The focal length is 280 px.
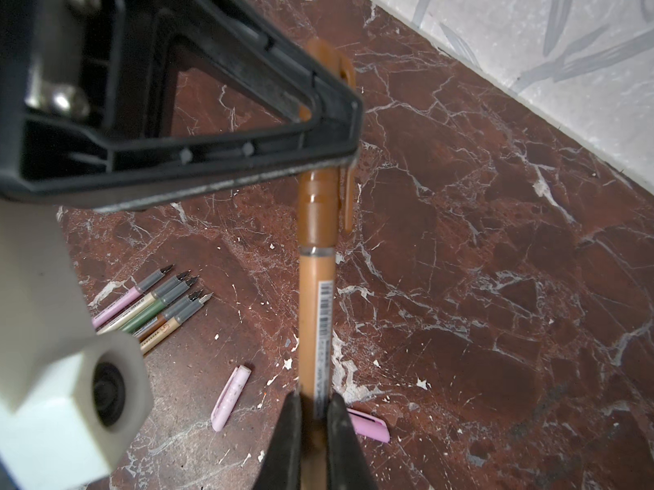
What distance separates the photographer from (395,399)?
289 millimetres

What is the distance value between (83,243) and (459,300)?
45.5 cm

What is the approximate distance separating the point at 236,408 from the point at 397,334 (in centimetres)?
18.5

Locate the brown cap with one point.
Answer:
(318, 203)

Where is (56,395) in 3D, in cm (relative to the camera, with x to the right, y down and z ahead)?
(-6.5, 3.4, 6.2)

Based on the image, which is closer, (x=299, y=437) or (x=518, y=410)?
(x=299, y=437)

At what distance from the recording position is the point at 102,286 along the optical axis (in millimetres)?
304

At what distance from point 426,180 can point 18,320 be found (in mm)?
393

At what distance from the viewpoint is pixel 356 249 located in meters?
0.342

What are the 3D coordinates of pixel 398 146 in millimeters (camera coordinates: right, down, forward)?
(99, -129, 397)

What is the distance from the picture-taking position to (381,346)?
1.005ft

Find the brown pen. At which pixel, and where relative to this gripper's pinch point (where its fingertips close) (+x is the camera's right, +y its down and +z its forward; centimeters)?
[315, 317], offset (0.3, -2.9, -0.6)

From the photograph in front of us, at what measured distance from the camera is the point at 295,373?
29.0 centimetres

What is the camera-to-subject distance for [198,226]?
337 millimetres

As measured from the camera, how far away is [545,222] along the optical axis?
37.2 cm

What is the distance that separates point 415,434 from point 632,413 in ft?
0.744

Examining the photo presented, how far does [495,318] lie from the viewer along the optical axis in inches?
12.81

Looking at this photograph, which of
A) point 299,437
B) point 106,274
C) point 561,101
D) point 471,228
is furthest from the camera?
point 561,101

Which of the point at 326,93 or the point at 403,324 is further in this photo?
the point at 403,324
